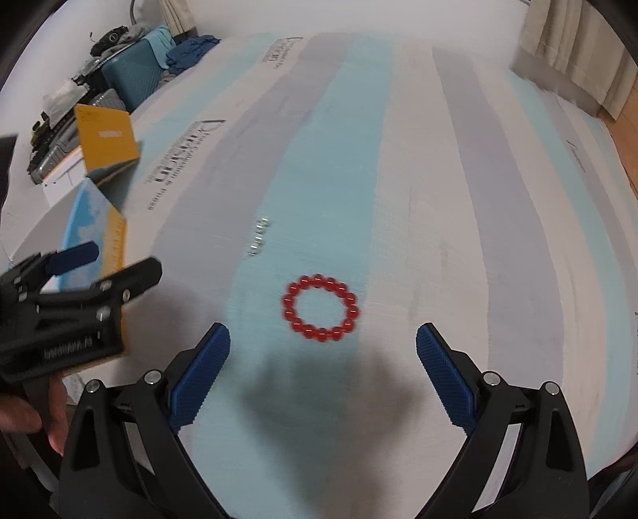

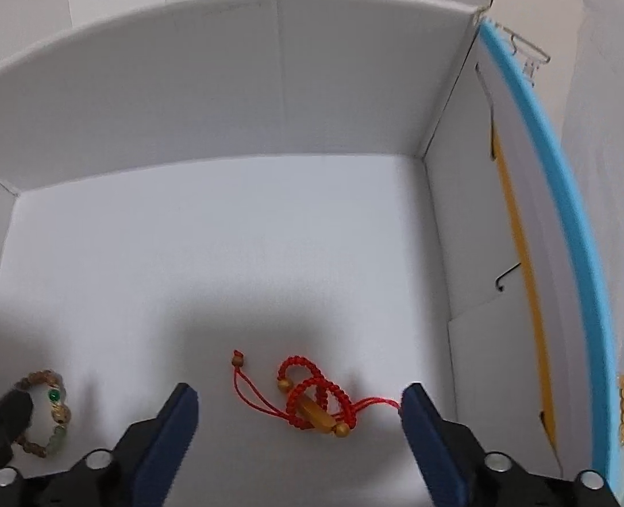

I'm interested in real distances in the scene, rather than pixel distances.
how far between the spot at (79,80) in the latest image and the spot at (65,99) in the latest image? Around 2 cm.
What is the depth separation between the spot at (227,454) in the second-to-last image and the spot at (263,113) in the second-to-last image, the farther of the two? Around 25 cm.
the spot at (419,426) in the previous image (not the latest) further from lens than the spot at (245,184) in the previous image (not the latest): No.
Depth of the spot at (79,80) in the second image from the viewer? Around 15 cm.
